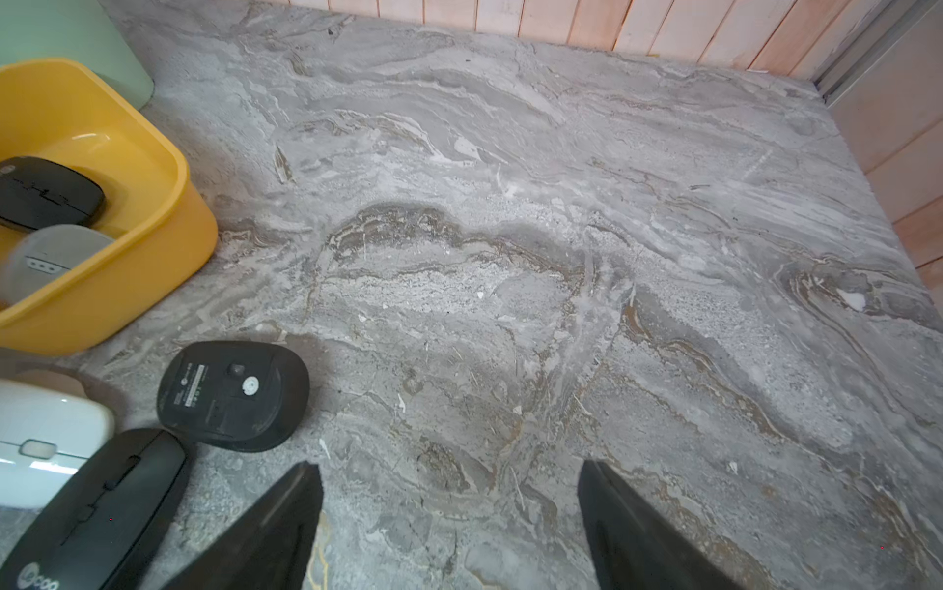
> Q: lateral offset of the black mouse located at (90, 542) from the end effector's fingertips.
Maybe 18.8 cm left.
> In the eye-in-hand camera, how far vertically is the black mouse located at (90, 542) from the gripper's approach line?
9.6 cm down in the wrist view.
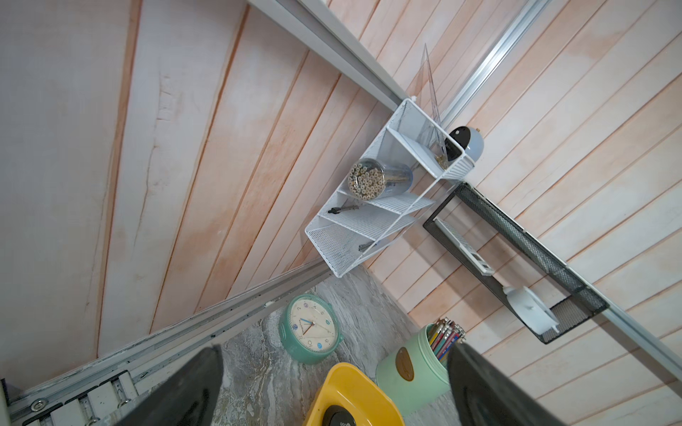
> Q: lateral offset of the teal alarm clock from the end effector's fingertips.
Maybe 4.5 cm left.
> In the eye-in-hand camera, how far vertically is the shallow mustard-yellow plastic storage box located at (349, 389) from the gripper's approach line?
36.9 cm down in the wrist view.
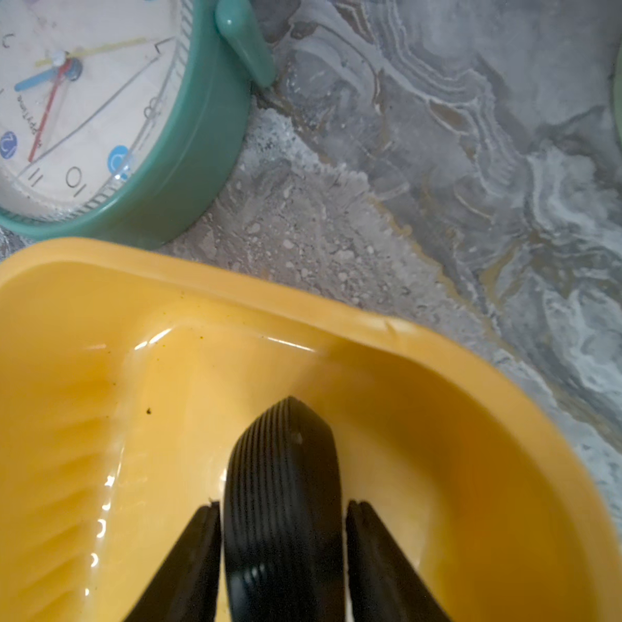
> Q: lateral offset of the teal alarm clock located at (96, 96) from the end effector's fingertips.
Maybe 6.7 cm left.
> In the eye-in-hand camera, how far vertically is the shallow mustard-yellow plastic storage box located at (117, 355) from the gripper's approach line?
0.8 cm up in the wrist view.
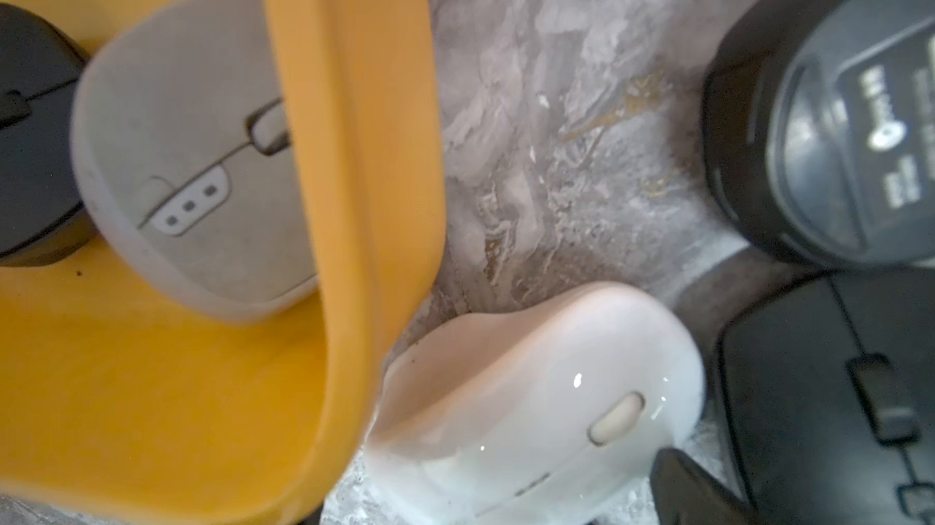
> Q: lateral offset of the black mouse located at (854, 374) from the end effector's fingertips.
Maybe 7.9 cm right.
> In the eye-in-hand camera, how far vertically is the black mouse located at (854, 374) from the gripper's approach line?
3.5 cm up in the wrist view.
